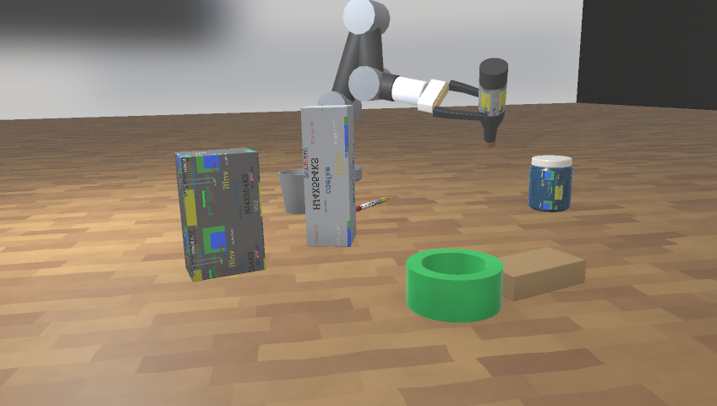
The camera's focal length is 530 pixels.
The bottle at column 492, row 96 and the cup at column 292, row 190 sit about 49 centimeters from each other.
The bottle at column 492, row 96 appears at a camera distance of 115 centimeters.
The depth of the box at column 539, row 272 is 62 centimeters.
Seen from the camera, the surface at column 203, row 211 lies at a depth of 68 centimeters.
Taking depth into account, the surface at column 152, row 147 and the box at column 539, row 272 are 205 centimeters apart.
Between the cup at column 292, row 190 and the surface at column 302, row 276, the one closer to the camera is the surface at column 302, row 276.
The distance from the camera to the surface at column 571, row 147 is 198 centimeters.
